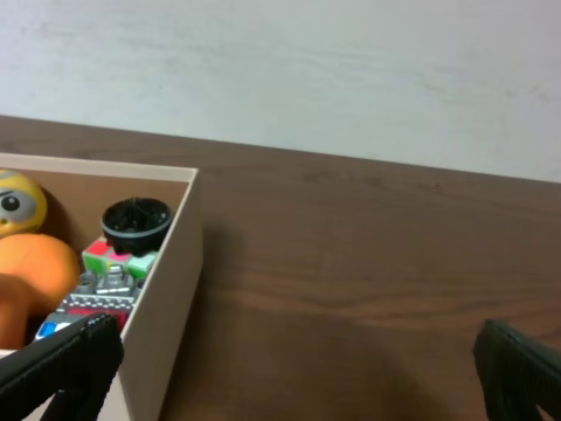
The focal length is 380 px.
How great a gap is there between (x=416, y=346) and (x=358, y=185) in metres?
0.267

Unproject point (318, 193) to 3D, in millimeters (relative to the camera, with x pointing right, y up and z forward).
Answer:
(51, 22, 500)

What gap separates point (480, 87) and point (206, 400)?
530 mm

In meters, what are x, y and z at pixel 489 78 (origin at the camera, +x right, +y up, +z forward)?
(0.296, 0.186, 0.522)

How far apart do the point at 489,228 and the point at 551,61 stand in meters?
0.258

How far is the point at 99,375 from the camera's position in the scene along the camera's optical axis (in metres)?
0.090

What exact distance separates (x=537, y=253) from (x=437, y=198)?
136 millimetres

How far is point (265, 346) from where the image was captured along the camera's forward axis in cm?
29.4

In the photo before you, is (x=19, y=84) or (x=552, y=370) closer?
(x=552, y=370)

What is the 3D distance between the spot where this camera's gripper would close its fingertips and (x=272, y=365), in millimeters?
202

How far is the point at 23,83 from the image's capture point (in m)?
0.616

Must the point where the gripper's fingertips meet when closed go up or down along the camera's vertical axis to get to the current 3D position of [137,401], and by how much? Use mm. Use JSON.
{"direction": "down", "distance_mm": 63}

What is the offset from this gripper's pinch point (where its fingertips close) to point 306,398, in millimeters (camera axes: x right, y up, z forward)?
(15, -95, 166)

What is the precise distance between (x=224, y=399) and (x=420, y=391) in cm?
13.8

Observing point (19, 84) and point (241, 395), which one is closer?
point (241, 395)

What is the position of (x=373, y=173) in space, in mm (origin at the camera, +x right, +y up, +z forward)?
(138, 55, 558)

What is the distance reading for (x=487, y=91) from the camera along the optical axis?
53.2 cm

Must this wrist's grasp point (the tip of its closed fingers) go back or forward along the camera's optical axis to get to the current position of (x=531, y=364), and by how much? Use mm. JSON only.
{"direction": "back", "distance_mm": 24}

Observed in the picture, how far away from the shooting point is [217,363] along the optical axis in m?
0.280

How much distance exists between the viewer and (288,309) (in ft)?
1.075

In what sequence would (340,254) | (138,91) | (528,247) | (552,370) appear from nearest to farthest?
(552,370) < (340,254) < (528,247) < (138,91)

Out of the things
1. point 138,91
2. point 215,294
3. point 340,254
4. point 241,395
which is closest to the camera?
point 241,395

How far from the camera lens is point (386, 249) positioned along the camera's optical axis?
0.408 metres

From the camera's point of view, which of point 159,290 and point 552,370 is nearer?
point 552,370

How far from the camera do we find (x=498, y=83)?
1.718 feet

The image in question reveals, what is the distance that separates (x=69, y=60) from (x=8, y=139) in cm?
14.9

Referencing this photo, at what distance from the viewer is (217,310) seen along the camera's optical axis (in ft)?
1.056
